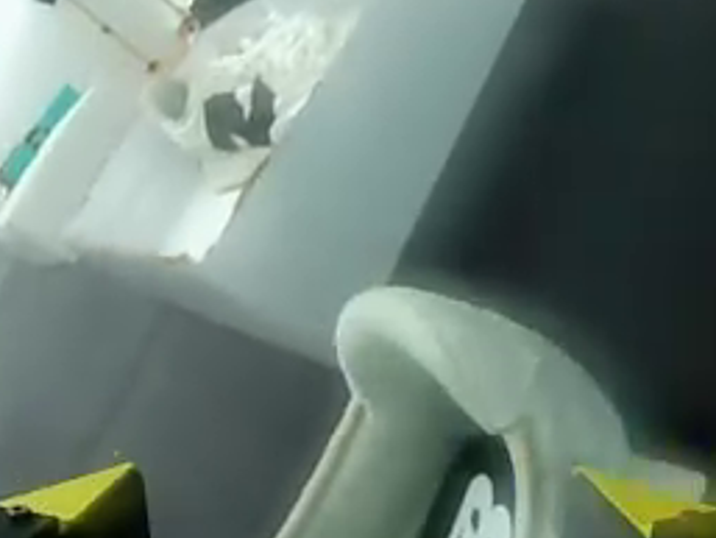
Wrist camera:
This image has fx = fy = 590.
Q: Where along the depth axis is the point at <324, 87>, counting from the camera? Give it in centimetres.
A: 28.2 centimetres
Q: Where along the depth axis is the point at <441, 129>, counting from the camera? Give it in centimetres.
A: 33.7 centimetres
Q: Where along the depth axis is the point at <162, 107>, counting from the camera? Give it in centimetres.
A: 51.1 centimetres
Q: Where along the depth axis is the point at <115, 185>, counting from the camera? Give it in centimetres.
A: 57.3 centimetres
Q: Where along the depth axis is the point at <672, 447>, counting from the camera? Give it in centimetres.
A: 17.0 centimetres
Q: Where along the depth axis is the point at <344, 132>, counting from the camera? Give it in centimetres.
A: 29.3 centimetres
